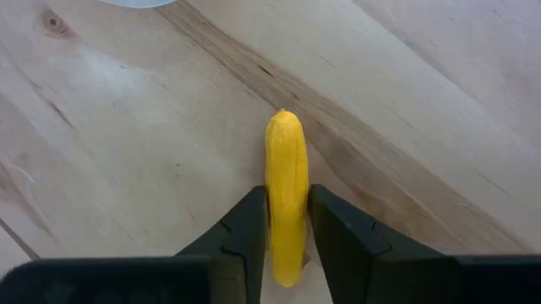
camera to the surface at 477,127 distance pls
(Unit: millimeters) 105 millimeters
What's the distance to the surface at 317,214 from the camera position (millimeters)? 96 millimeters
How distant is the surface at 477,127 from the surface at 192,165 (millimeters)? 111 millimeters
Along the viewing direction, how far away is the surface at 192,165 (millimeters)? 109 millimeters
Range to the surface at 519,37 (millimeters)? 103 millimeters
